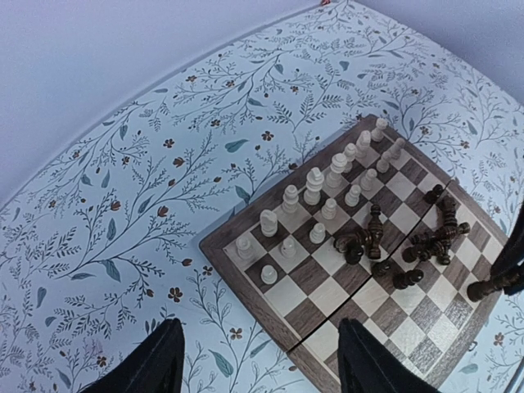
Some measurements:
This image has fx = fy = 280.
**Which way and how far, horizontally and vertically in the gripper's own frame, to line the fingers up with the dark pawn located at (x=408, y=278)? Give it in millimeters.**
135 right and 80 down

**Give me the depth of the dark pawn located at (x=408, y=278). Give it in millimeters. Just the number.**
223

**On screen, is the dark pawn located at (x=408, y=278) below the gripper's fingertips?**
no

